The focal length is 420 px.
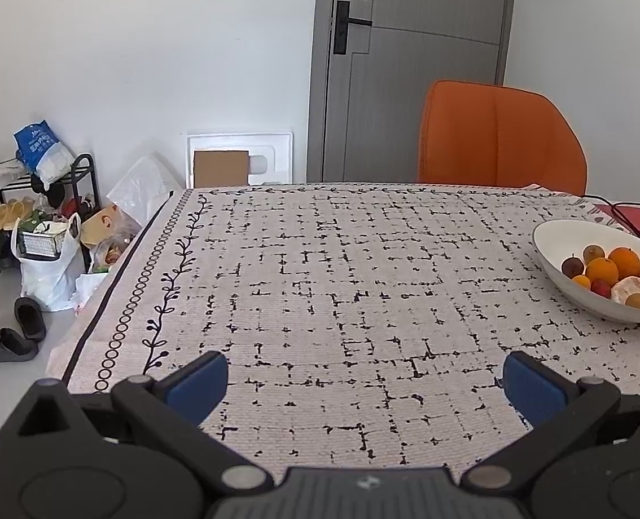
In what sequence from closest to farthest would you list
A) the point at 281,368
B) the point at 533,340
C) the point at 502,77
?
the point at 281,368 < the point at 533,340 < the point at 502,77

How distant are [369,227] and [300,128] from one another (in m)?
1.366

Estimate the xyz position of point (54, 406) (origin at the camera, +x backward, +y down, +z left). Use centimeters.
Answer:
(-7.8, 3.3, 6.1)

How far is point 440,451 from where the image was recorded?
23.2 centimetres

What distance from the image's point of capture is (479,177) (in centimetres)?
89.7

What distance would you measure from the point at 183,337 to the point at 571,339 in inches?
13.09

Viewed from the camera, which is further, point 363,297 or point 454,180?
point 454,180

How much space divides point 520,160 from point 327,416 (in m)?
0.883

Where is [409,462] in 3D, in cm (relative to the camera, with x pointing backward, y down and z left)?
(-22.7, 12.2, -5.1)

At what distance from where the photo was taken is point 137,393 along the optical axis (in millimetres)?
86

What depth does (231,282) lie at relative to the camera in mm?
387

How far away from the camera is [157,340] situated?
316 mm

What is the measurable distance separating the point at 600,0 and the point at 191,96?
64.00 inches

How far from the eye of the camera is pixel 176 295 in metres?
0.365

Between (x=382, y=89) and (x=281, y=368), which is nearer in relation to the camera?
(x=281, y=368)

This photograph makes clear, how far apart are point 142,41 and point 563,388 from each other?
6.163ft

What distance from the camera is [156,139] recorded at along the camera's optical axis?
5.597ft

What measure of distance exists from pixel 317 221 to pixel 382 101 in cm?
138.5

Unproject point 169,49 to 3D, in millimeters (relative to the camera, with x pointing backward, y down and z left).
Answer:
(-1522, -868, 652)

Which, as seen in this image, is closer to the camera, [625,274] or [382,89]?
[625,274]

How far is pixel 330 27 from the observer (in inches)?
60.58

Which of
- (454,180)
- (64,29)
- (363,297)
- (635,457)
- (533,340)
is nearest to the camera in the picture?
(635,457)

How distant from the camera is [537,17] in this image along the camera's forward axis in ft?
4.434
